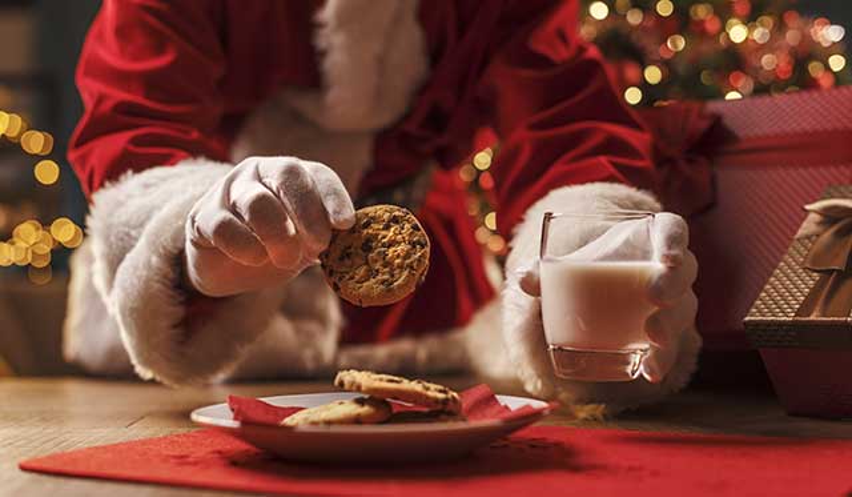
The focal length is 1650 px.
[INFO] the white glove @ (659, 292) grasp width: 12 cm
[INFO] the glass of milk @ (597, 293) grasp width: 7 cm
[INFO] the cookie on plate @ (400, 389) measured length: 7 cm
[INFO] the glass of milk @ (597, 293) major axis length: 10 cm
[INFO] longest extent of the white ceramic plate @ (366, 435): 19 cm
